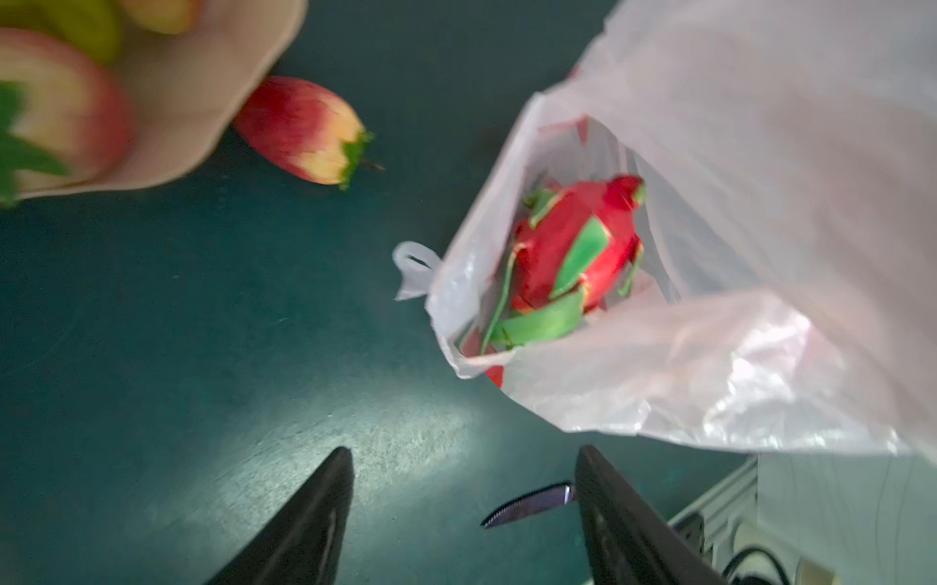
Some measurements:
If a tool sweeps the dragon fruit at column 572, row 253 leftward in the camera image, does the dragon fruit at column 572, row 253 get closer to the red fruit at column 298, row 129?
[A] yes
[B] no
[A]
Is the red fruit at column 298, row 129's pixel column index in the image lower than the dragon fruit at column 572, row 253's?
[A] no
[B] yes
[B]
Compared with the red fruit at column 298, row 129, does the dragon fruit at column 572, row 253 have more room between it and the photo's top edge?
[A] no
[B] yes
[B]
